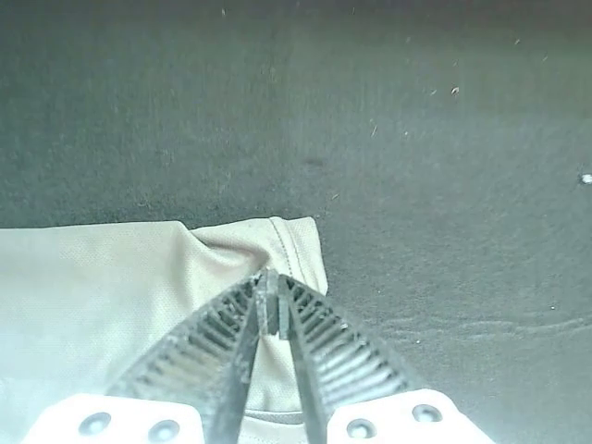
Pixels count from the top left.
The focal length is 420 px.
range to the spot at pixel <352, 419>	75 millimeters
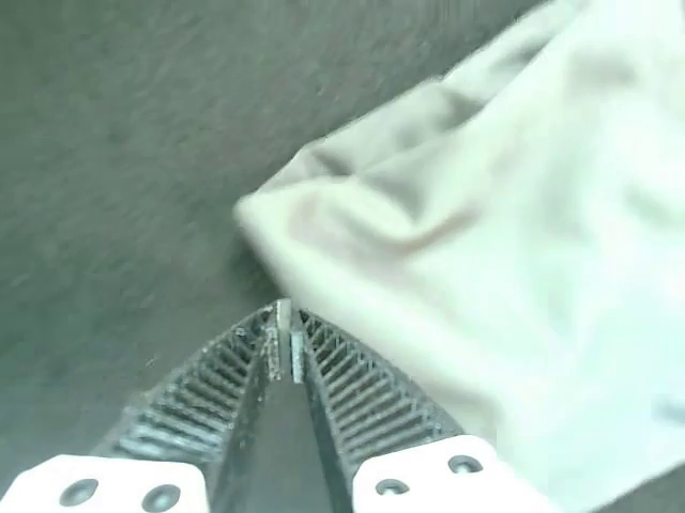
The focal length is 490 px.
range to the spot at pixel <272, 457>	172 millimeters
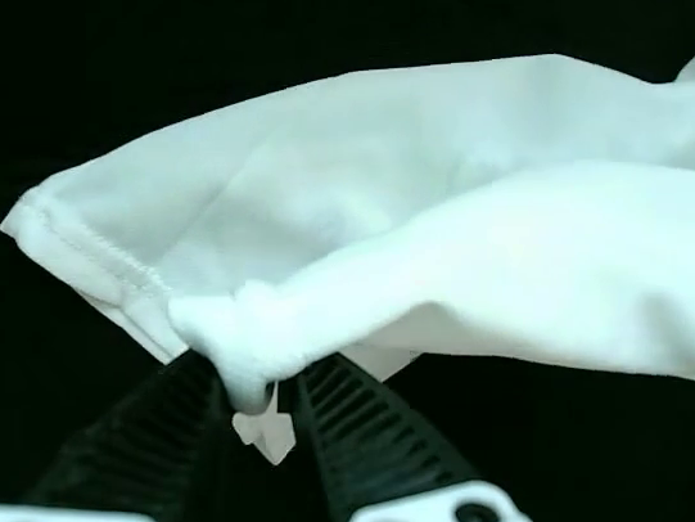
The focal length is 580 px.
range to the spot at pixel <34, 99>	207 millimeters
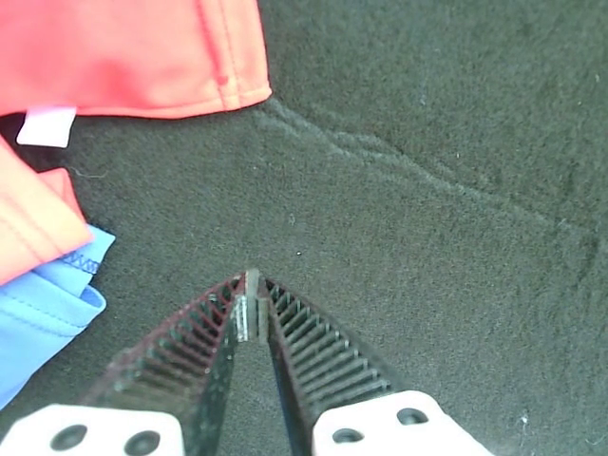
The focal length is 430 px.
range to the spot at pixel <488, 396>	233 millimeters
